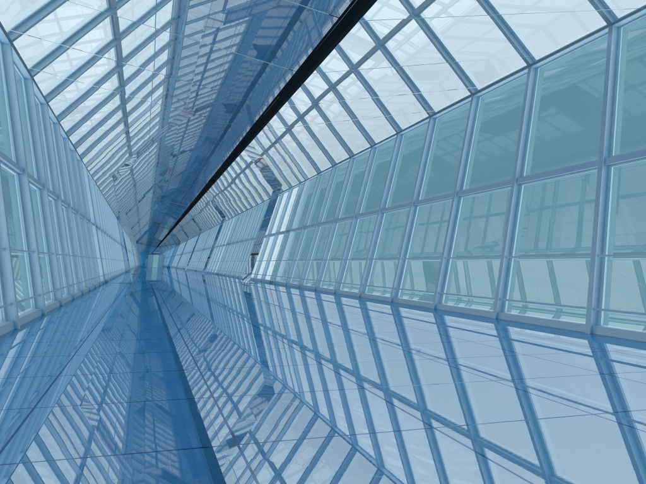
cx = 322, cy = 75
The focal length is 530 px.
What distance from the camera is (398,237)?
3402 cm

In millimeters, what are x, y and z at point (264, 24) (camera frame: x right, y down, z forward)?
(-762, -657, 6900)

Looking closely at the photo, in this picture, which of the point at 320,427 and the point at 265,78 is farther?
the point at 265,78

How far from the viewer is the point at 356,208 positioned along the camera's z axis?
54.8 ft

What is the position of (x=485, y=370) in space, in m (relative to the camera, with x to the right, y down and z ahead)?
(1.30, 2.36, 4.28)

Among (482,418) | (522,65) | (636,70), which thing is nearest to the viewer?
(482,418)

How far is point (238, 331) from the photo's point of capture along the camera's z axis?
6.60 meters

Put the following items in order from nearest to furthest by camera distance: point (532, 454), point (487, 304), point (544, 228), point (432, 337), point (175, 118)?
point (532, 454) < point (432, 337) < point (175, 118) < point (487, 304) < point (544, 228)

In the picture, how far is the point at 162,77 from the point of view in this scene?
9.66 m

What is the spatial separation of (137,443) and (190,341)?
3482 mm

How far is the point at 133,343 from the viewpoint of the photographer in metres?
5.53

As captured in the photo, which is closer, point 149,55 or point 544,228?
point 149,55

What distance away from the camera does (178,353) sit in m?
4.94

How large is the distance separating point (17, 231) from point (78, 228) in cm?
255

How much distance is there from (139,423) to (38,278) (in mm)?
6934

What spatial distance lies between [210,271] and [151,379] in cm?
3947

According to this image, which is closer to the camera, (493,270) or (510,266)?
(510,266)

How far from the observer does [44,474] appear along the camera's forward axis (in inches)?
82.2

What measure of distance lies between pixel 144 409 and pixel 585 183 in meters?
49.6

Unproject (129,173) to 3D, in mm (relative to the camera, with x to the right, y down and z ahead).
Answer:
(-7652, 3878, 21138)

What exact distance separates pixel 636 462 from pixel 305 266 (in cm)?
1825

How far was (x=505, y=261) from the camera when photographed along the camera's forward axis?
8.89 metres

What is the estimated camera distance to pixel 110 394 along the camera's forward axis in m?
3.36
